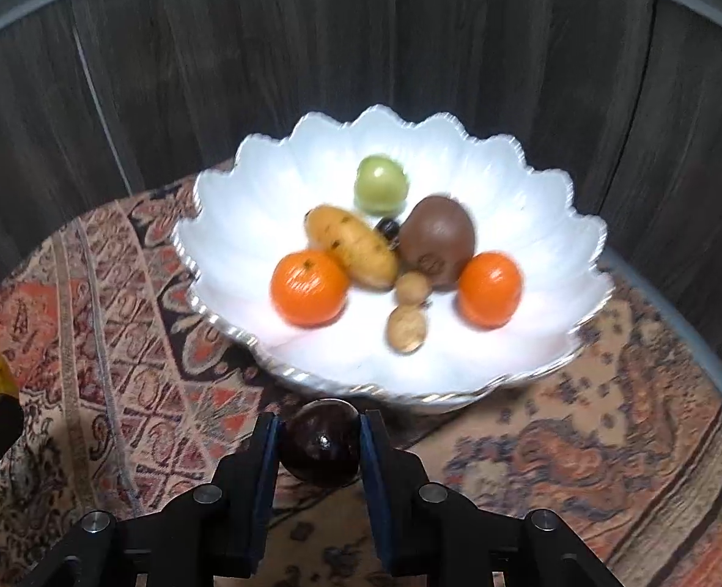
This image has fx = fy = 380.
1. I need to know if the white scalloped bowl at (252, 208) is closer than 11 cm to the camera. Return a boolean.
false
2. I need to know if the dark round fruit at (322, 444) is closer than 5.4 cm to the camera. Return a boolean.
false
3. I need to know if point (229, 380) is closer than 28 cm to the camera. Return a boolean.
true
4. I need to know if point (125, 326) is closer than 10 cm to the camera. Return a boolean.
false
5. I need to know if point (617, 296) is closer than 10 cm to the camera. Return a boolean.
false
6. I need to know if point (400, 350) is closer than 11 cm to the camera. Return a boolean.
false
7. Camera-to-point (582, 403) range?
20.5 cm
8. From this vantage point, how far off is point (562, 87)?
33.6 cm
